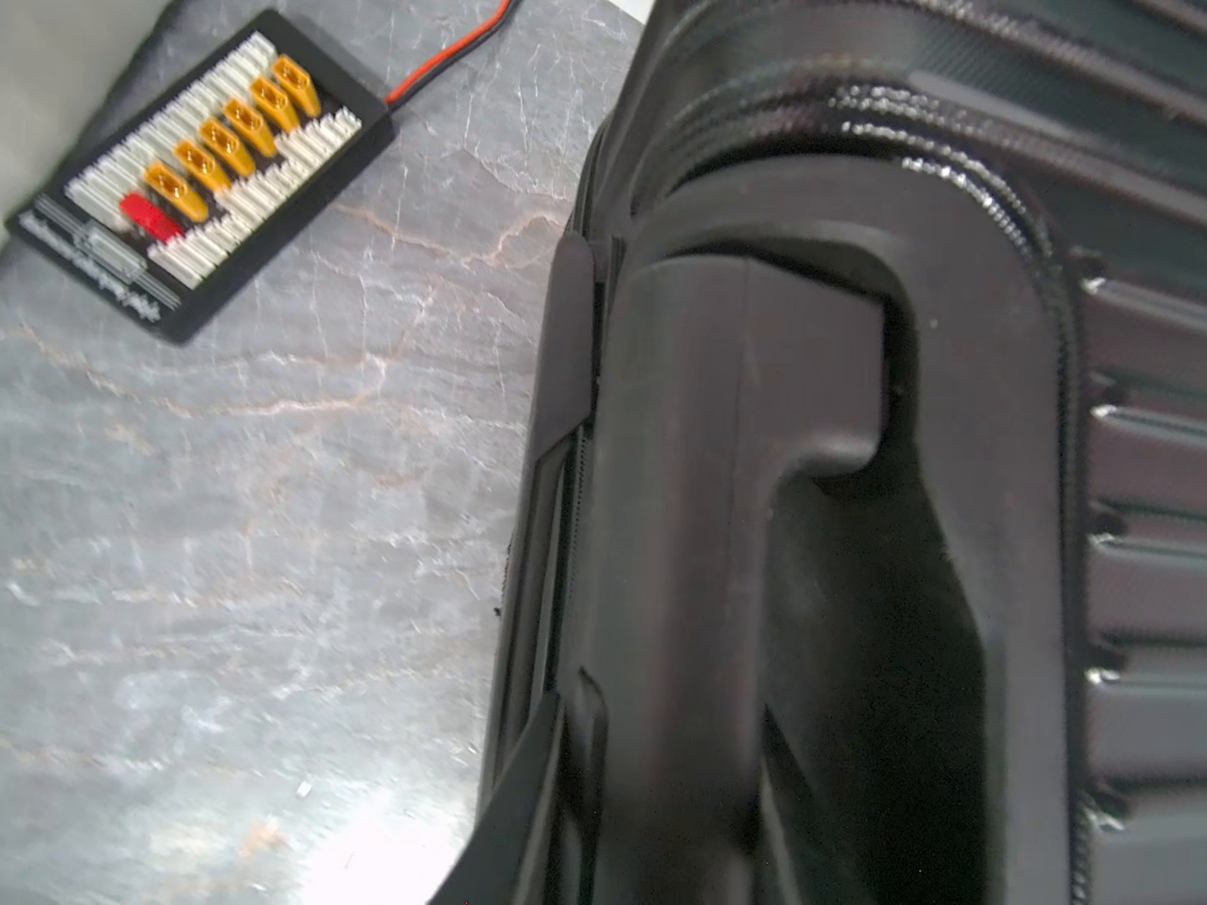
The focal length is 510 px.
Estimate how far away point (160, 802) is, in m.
0.204
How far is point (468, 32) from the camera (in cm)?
27.6
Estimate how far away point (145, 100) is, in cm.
22.8
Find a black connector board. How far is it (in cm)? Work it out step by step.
Location: (162, 215)
Edge pixels: (90, 287), (328, 55)
Apparent span = sqrt((328 - 90)^2 + (287 - 55)^2) = 332 px
Real span ≈ 13.9 cm
Distance = focal length * real span / apparent span = 510 * 13.9 / 332 = 21.4 cm
